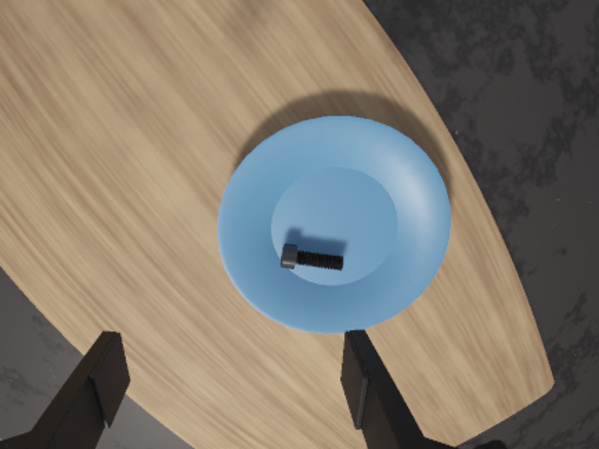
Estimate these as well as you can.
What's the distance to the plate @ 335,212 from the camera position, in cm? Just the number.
23.9

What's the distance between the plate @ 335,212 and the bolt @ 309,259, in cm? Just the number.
3.3

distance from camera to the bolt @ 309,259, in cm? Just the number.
23.8

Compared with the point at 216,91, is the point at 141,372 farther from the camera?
yes

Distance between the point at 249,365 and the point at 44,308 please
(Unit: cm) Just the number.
17.9

